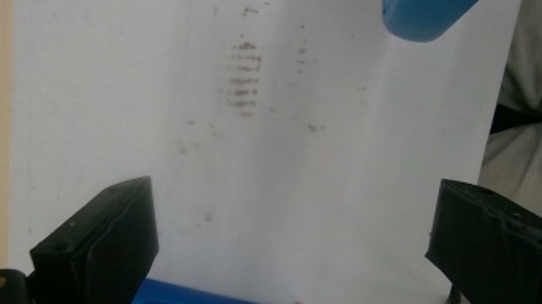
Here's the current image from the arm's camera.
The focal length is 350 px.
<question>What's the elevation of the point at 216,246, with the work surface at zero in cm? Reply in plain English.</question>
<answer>Its height is 0 cm.</answer>
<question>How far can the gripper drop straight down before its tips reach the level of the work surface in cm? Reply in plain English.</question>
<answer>I'd estimate 24 cm.</answer>
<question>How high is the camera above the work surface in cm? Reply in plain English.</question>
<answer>The camera is at 35 cm.</answer>
